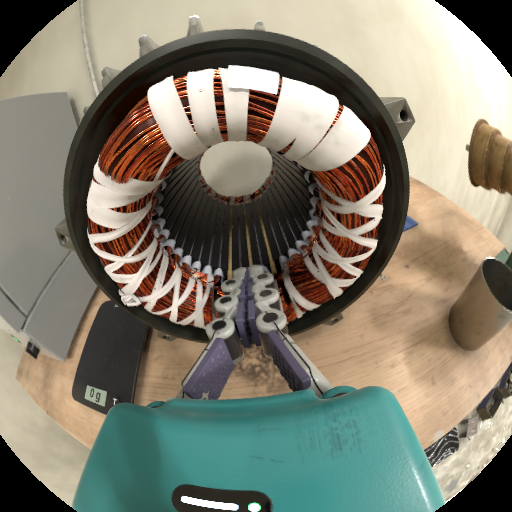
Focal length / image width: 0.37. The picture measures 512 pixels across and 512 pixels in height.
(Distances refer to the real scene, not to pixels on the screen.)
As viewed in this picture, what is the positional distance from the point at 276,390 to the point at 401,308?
176 mm

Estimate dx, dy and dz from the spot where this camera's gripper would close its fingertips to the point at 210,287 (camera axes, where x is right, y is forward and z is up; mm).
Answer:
(-37, 19, -4)

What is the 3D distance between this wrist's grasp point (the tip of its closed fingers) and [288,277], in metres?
0.036

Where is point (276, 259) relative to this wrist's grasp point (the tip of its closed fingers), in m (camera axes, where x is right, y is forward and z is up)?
(0.025, 0.041, 0.021)

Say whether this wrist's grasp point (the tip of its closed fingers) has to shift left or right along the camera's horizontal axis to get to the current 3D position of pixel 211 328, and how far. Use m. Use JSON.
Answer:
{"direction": "left", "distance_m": 0.017}

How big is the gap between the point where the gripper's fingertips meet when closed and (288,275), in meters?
0.037

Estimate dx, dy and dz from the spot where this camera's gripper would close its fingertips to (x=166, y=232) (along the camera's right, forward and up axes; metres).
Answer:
(-0.073, 0.003, 0.045)

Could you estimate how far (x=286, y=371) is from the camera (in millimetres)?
64

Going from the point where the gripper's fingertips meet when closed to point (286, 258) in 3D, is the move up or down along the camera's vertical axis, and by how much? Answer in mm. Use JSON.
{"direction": "up", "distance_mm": 22}

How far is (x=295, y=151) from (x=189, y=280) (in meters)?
0.131

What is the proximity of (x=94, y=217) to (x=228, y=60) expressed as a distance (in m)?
0.108

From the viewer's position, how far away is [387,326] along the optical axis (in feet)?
0.557

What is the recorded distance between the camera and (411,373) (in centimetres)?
12.0

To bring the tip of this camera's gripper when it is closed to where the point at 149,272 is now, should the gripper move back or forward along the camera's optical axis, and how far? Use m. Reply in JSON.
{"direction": "back", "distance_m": 0.029}

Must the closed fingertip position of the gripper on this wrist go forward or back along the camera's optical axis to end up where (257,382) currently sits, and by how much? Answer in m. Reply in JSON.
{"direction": "forward", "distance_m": 0.019}

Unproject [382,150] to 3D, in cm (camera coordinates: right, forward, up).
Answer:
(7.5, 8.1, 6.2)

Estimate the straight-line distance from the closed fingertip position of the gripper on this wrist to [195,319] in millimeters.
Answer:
56

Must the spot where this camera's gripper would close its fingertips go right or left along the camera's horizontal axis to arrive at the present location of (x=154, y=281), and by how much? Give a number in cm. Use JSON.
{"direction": "left", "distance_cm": 7.0}

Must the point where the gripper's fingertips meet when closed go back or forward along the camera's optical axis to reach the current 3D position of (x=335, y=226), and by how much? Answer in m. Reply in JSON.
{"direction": "back", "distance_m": 0.034}

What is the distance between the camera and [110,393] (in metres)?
0.150
